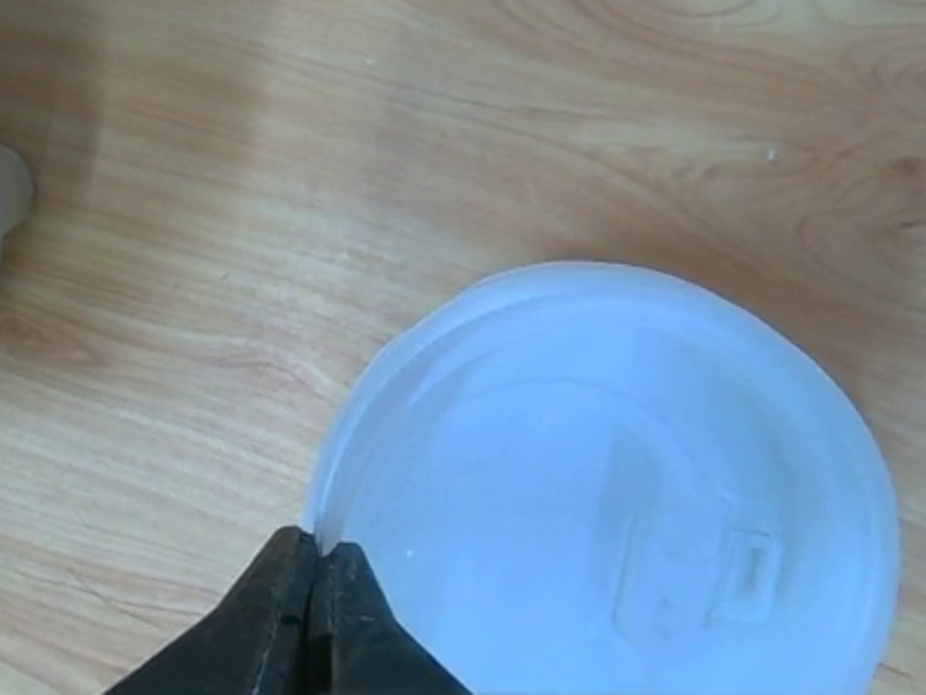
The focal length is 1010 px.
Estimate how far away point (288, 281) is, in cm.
20.3
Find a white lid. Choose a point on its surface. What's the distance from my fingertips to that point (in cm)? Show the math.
Where the fingertips would meet: pixel (317, 553), depth ≈ 14.9 cm
White lid: pixel (604, 478), depth ≈ 16.5 cm
Forward = object depth − fingertip depth = 16.5 − 14.9 = 1.6 cm
Right of the fingertips ≈ 4.6 cm
Down from the fingertips ≈ -1.0 cm
Total distance = √(forward² + right² + down²) = √(1.6² + 4.6² + (-1.0)²) = 5.0 cm
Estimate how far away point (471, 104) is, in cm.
18.1
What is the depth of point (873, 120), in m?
0.160
